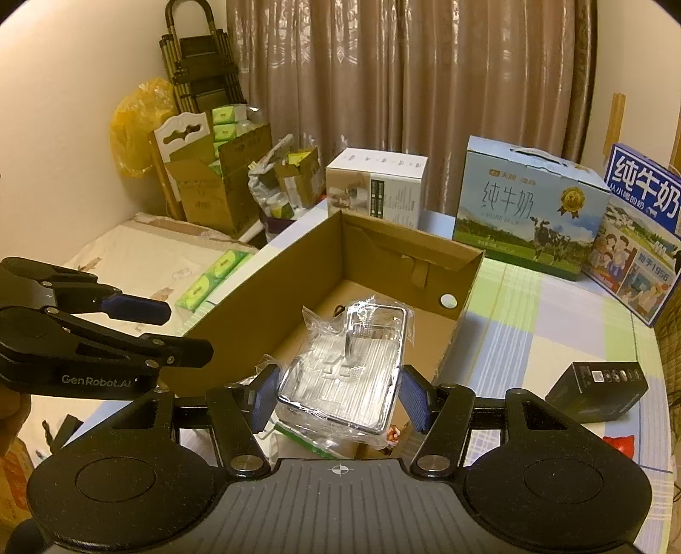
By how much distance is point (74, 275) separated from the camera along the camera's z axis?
0.498 feet

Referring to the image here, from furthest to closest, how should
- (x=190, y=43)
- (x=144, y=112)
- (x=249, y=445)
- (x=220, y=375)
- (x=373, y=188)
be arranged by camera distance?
(x=190, y=43) > (x=144, y=112) > (x=373, y=188) > (x=220, y=375) > (x=249, y=445)

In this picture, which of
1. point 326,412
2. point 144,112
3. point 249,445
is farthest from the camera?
point 144,112

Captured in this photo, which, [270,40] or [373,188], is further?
[270,40]

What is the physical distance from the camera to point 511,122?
3.523ft

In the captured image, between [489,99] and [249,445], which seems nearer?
[249,445]

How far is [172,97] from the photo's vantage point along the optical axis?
1.138 m

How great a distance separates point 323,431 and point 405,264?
336mm

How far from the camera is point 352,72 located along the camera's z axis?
1251 mm

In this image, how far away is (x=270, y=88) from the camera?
1477mm

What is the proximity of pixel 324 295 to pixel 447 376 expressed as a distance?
0.219 m

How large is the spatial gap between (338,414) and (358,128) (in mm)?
1599

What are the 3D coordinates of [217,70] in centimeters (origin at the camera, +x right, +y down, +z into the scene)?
(-71.6, -130.2, 140.6)

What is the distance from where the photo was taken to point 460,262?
37.8 centimetres

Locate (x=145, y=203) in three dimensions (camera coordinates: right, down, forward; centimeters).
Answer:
(-105.2, -49.6, 142.8)

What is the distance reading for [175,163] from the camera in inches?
41.00

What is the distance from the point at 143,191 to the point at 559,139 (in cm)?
200.1

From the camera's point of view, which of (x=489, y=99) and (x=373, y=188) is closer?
(x=373, y=188)

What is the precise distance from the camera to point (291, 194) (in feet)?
3.676

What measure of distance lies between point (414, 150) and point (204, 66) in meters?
1.261

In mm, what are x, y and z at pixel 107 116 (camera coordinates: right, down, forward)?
(-1110, -849, 1016)

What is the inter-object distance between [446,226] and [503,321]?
0.887ft

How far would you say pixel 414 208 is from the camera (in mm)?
554
